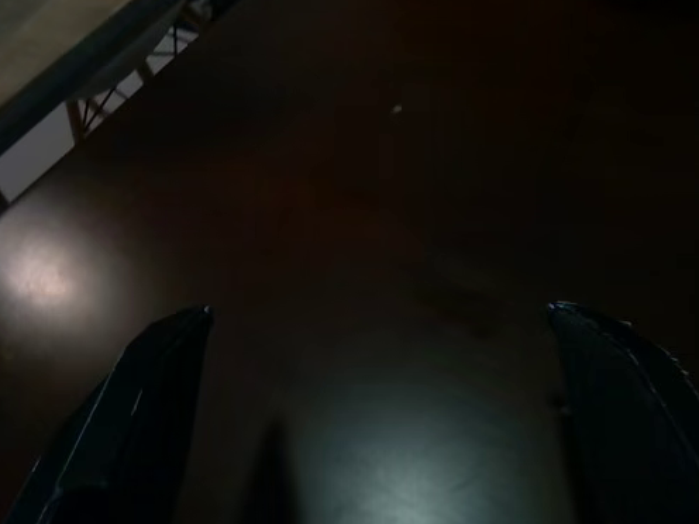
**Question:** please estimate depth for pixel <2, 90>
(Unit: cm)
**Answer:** Maybe 24.4 cm.

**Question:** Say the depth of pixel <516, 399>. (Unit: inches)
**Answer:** Looks like 4.9 in.

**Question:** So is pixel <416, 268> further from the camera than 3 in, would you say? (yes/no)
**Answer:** yes

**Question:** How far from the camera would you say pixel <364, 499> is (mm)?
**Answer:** Looks like 118 mm.

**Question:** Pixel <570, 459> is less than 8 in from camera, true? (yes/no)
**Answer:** yes

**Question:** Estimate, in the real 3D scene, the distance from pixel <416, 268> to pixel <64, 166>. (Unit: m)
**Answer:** 0.157 m or so.

